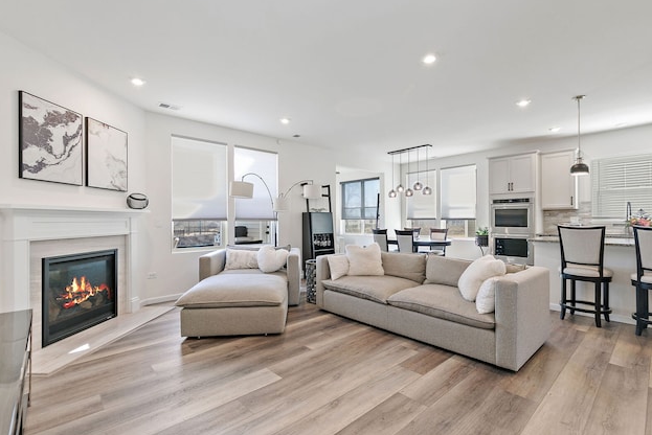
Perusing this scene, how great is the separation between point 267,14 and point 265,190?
3.74 m

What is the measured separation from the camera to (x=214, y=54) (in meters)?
2.89

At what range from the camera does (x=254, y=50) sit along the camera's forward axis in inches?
111

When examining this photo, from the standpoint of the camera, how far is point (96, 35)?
8.44 ft

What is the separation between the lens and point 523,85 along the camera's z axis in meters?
3.58

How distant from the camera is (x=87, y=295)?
3527 millimetres

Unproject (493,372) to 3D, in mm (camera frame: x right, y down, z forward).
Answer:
(1341, 1247, 2428)

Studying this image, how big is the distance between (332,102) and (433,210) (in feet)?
16.1

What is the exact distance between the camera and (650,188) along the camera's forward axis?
512cm

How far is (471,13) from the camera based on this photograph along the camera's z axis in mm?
2291

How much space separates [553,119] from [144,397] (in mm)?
6273

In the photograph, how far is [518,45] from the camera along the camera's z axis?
2732 mm

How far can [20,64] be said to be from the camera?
2.75 metres

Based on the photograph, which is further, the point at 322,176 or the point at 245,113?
the point at 322,176

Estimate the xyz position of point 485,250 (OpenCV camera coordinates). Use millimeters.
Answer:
(3567, 743, 6804)

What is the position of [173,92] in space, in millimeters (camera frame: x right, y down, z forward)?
(-1896, -1549, 3753)

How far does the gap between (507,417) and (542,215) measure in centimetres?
547

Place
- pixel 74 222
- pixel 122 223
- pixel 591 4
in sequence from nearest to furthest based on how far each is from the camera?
pixel 591 4 < pixel 74 222 < pixel 122 223

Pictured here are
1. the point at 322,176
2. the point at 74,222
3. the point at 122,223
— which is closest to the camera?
the point at 74,222

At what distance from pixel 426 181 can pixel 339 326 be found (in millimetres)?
5740

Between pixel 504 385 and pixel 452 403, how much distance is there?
522 millimetres

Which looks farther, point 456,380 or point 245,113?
point 245,113
